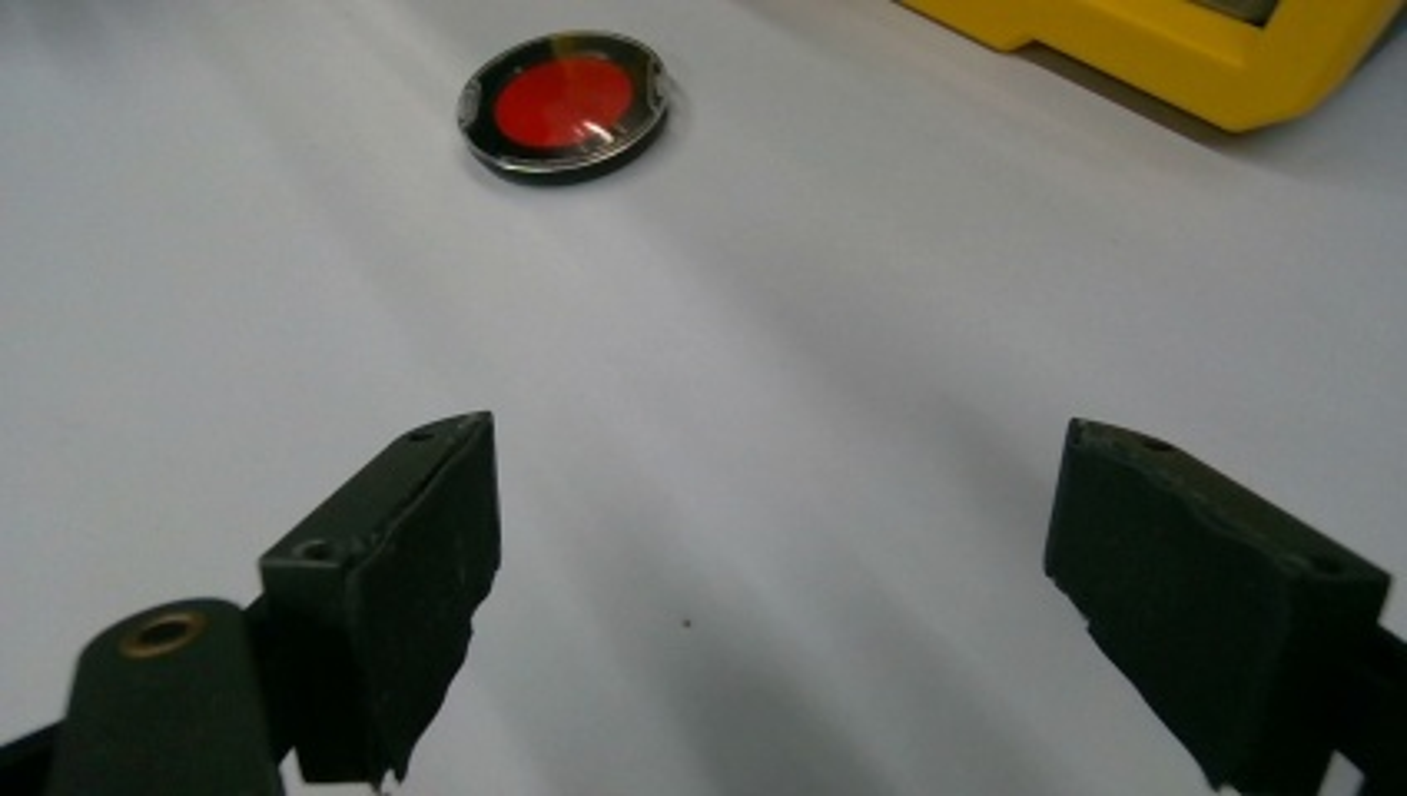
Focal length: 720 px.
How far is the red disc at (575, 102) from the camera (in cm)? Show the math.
True span: about 4.0 cm
Edge pixels: (499, 102), (632, 102)
Span in the image = 632 - 499 = 133 px
Distance from the camera = focal length * true span / span in the image = 720 * 4.0 / 133 = 21.7 cm
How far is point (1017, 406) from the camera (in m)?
0.15
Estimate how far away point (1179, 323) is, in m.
0.16
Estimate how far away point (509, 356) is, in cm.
17.1
